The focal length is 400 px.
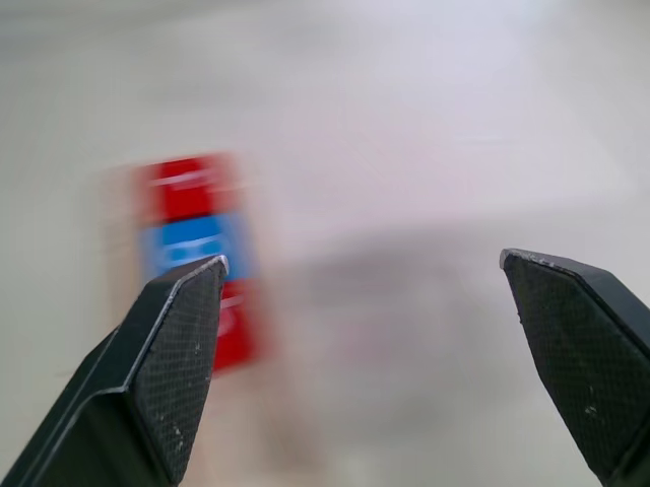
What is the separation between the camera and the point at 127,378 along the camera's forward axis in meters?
0.06

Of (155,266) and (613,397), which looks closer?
(613,397)

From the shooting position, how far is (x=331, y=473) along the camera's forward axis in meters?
0.12

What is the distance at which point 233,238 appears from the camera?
172 mm

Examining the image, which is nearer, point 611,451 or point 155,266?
point 611,451

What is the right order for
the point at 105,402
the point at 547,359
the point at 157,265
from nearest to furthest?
the point at 105,402 → the point at 547,359 → the point at 157,265

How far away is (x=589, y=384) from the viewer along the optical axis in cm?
6.9

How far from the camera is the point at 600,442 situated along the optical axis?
6.7 centimetres

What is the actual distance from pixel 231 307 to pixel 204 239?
0.03 m

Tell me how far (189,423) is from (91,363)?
0.88 inches

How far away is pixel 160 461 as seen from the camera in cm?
6.3

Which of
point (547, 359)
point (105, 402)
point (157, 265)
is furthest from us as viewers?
point (157, 265)

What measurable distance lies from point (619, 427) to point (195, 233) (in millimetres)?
148

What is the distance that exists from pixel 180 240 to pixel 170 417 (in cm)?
10.9

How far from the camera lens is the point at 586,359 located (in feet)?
0.23

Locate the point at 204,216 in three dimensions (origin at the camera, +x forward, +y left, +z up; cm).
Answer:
(17.3, 5.0, 1.1)

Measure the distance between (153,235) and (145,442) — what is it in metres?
0.12

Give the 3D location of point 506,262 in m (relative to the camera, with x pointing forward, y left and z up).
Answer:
(0.101, -0.047, -0.005)

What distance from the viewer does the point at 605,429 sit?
0.07m

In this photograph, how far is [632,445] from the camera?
0.204 ft

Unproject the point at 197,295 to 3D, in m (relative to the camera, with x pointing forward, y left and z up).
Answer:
(0.081, 0.025, -0.011)

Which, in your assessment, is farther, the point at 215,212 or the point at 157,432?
the point at 215,212

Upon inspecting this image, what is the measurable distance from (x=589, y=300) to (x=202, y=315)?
73 millimetres
